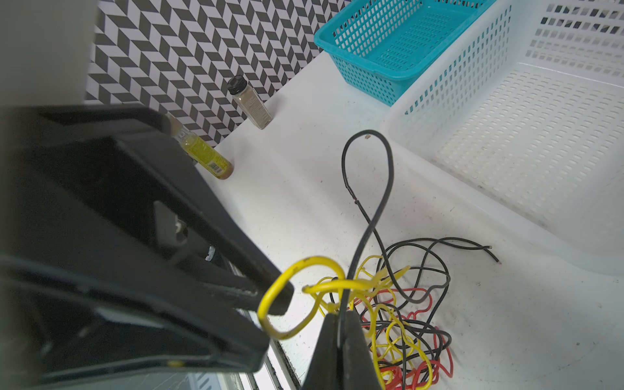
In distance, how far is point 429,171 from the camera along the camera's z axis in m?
0.26

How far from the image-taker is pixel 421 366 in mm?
249

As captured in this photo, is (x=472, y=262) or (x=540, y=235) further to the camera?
(x=472, y=262)

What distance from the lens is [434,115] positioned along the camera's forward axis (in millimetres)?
331

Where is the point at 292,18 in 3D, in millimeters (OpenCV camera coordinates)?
(-96, -449, 573)

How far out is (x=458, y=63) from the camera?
0.31 meters

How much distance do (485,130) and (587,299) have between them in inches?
9.67

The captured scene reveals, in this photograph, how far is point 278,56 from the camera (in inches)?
23.75

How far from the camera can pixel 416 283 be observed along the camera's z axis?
0.966 ft

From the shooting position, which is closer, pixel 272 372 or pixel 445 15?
pixel 272 372

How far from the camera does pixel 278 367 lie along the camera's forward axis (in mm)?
297

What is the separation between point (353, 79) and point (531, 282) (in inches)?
17.54

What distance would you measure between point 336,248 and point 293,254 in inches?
2.96

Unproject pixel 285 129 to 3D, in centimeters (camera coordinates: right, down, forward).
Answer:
(-10.5, -16.2, 53.4)

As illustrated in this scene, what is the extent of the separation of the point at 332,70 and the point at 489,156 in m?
0.44

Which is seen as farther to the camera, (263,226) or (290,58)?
(290,58)

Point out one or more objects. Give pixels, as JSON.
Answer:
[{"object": "cables", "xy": [388, 307]}]

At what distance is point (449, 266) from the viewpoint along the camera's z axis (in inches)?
11.50
